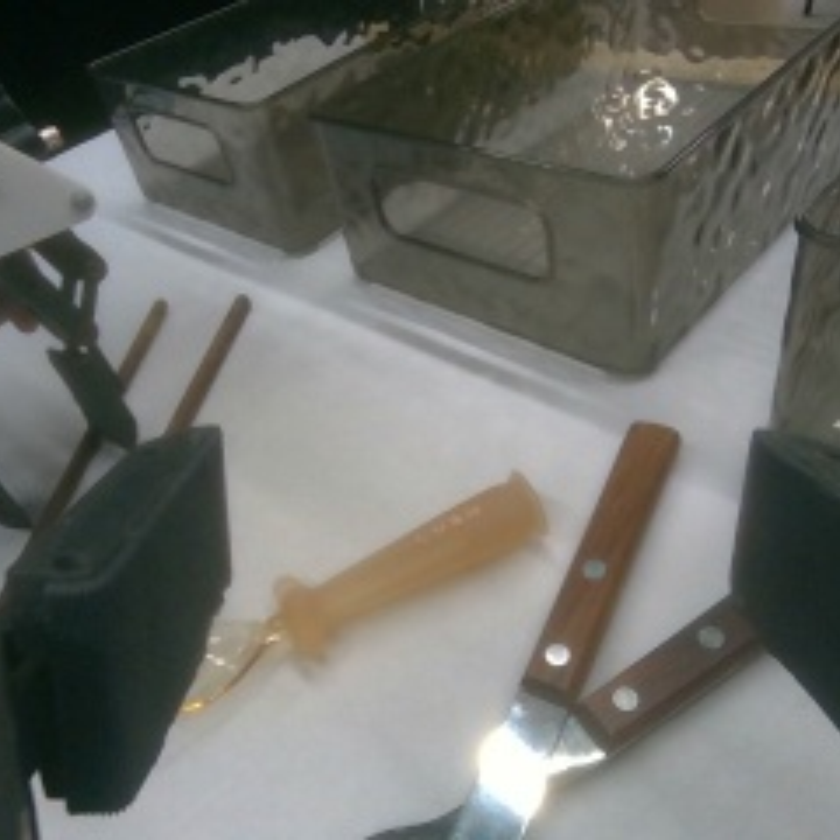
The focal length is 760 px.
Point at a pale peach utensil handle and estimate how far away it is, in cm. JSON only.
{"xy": [488, 526], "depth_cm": 22.0}
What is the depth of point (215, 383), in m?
0.31
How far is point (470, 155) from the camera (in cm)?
25.1
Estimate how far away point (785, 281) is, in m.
0.29
